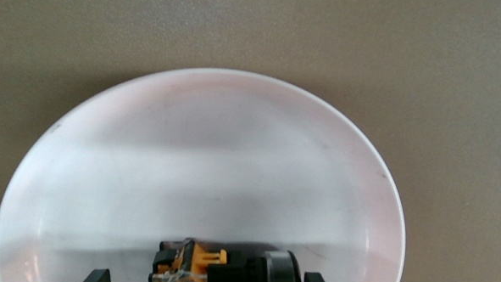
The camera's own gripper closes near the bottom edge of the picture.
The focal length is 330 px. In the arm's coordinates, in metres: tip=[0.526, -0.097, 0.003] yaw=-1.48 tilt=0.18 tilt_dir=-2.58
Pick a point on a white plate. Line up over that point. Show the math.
White plate: at (217, 155)
Going straight down, the gripper lands at: (210, 279)
Offset right in the picture ≈ 0.006 m
Offset up in the picture ≈ 0.064 m
Picture right, in the arm's axes = (cos(yaw), sin(yaw)) = (cos(-1.48), sin(-1.48)) = (0.091, -0.996)
Picture up, in the arm's axes = (-sin(yaw), cos(yaw)) = (0.996, 0.091)
Move = offset right × picture right + offset up × picture up = 0.006 × (0.091, -0.996) + 0.064 × (0.996, 0.091) = (0.064, 0.000) m
Target = tip + move = (0.526, -0.097) + (0.064, 0.000) = (0.590, -0.097) m
Distance to move = √(0.064² + 0.000²) = 0.064 m
Lined up before the move (within 0.02 m)? 0.064 ≥ 0.02, so no
